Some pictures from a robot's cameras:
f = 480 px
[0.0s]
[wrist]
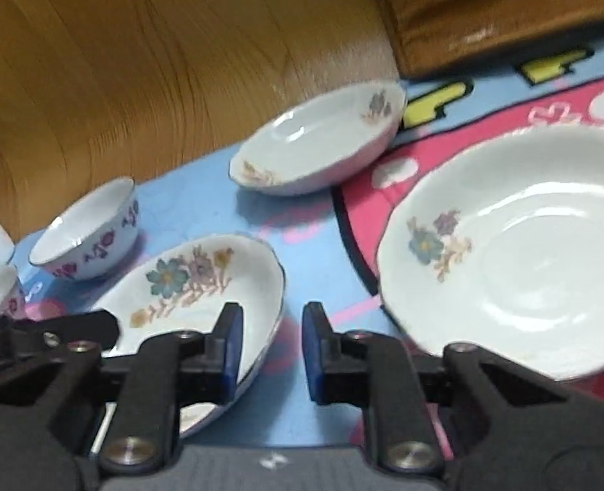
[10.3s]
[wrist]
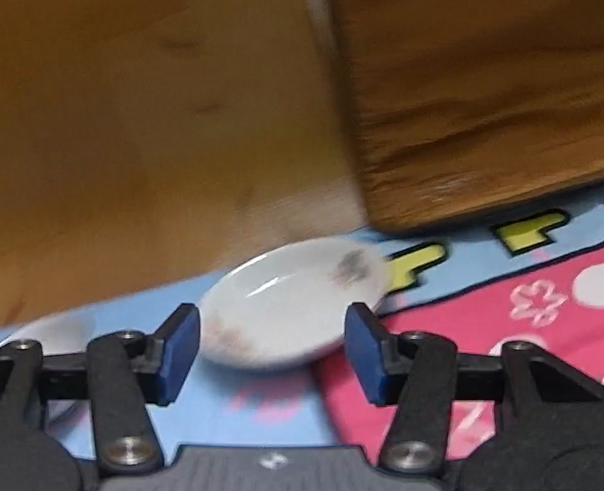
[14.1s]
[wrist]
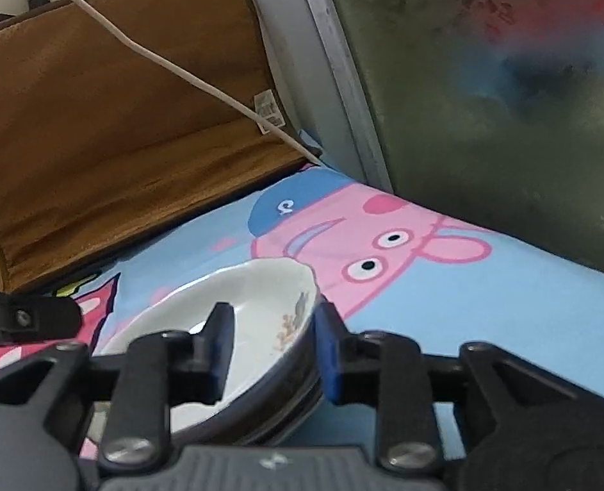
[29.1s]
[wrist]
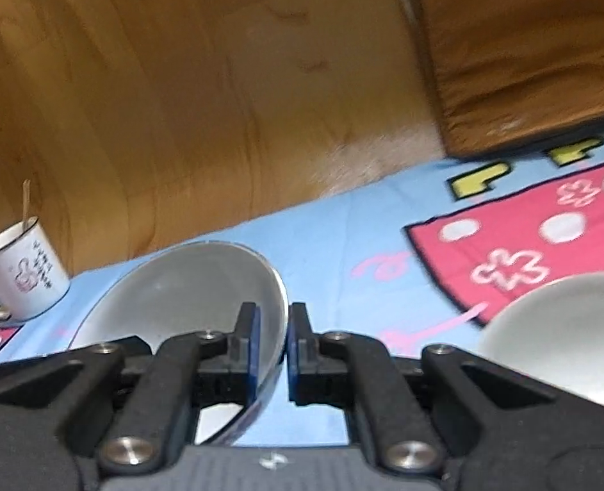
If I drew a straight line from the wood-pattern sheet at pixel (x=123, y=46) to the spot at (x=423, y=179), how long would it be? 32.8 cm
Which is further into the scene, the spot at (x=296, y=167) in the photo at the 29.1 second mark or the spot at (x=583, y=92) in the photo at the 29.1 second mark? the spot at (x=296, y=167) in the photo at the 29.1 second mark
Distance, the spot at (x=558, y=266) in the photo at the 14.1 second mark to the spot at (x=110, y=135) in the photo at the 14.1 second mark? 45.8 cm
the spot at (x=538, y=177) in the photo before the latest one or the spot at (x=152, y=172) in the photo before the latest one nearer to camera the spot at (x=538, y=177) in the photo before the latest one
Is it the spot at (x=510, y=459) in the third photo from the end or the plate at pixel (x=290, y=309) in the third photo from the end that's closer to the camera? the spot at (x=510, y=459) in the third photo from the end
